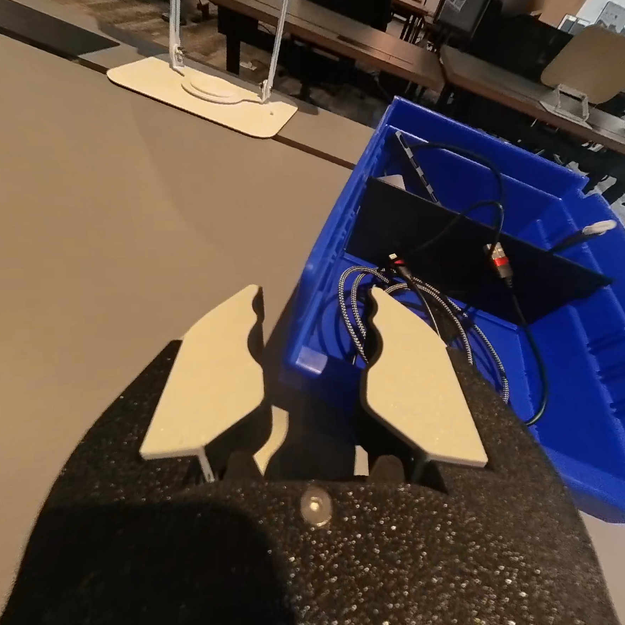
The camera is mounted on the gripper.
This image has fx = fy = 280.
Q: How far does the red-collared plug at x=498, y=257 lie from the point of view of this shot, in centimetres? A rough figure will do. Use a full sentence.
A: In this image, the depth of the red-collared plug at x=498, y=257 is roughly 21cm.
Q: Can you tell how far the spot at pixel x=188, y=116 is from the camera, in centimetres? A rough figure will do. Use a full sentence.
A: The distance between the lens and the spot at pixel x=188, y=116 is 36cm.
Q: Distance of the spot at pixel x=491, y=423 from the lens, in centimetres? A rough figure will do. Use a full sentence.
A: The distance from the camera to the spot at pixel x=491, y=423 is 7cm.
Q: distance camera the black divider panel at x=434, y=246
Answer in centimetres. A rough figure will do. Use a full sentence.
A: Measured from the camera, the black divider panel at x=434, y=246 is 23cm away.
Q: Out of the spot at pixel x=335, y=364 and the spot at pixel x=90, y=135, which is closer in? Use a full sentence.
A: Checking the spot at pixel x=335, y=364 against the spot at pixel x=90, y=135, the one with less depth is the spot at pixel x=335, y=364.
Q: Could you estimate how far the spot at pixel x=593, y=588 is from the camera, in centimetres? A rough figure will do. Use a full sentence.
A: The spot at pixel x=593, y=588 sits 4cm from the camera.
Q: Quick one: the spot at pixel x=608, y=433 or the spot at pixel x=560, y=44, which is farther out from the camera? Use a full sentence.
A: Of the spot at pixel x=560, y=44 and the spot at pixel x=608, y=433, the one farther from the camera is the spot at pixel x=560, y=44.
